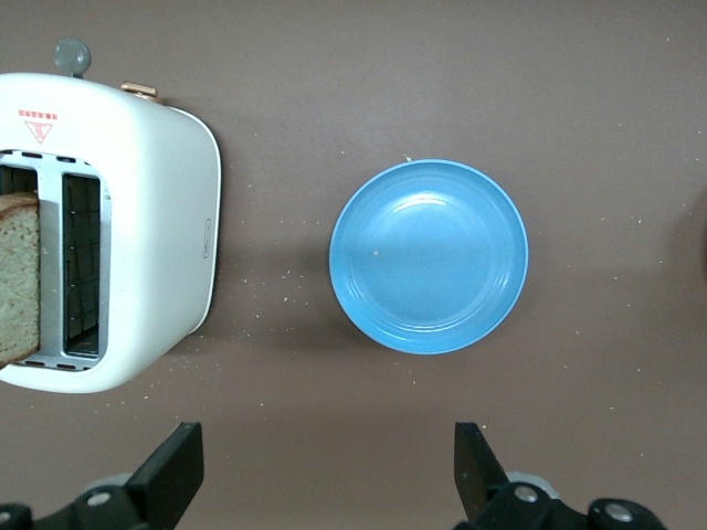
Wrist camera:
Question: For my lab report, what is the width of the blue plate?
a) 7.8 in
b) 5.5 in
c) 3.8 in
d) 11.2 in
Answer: a)

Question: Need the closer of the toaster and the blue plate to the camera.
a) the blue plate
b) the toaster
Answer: b)

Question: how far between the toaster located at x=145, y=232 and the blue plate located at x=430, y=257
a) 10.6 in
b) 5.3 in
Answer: a)

